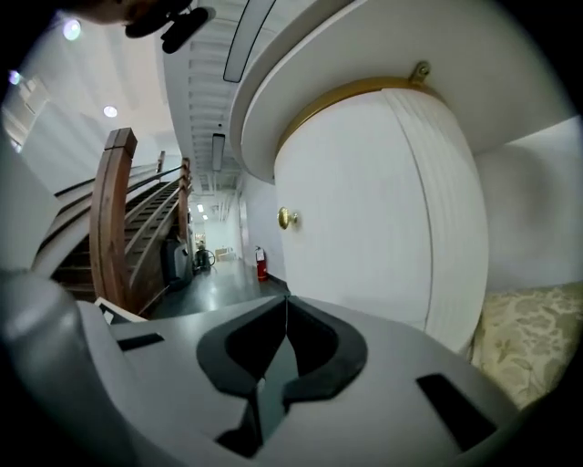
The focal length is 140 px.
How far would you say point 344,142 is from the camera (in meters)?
0.11

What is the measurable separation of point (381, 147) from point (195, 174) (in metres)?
4.34

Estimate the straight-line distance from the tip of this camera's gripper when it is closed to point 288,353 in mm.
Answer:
692

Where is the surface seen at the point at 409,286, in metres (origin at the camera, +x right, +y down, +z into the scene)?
(0.098, 0.046, 0.088)

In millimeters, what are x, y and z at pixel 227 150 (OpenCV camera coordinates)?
(-1422, -1826, 2710)

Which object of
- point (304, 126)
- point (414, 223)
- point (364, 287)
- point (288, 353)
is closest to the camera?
point (414, 223)

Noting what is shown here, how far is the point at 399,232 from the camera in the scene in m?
0.09

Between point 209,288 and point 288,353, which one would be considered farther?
point 209,288

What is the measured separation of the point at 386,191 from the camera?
0.10 m

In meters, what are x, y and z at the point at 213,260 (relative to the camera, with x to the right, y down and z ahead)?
(-2.016, 0.784, 3.327)

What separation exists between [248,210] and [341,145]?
2667 millimetres

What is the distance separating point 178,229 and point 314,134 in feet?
9.50

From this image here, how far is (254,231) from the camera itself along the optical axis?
230.5 centimetres

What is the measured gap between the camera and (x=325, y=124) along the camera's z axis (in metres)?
0.12

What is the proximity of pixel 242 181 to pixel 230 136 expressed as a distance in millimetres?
3154

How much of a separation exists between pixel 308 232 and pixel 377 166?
92 mm

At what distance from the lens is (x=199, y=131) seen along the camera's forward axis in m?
1.94

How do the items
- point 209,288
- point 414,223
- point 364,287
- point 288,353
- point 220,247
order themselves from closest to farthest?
1. point 414,223
2. point 364,287
3. point 288,353
4. point 209,288
5. point 220,247

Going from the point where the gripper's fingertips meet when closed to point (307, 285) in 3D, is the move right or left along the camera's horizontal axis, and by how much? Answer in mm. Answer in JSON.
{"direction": "right", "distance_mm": 28}

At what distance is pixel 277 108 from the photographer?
14.1 centimetres

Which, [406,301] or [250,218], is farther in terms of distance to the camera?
[250,218]

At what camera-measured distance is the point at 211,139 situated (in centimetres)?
222.7

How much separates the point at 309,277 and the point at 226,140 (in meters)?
3.25

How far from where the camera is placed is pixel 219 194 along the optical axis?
3856mm

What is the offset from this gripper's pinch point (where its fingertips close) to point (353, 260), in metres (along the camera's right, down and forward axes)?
(0.063, -0.027, 0.007)

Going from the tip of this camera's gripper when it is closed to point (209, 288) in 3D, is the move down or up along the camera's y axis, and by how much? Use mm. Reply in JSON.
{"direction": "down", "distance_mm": 726}

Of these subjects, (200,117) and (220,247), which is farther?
(220,247)
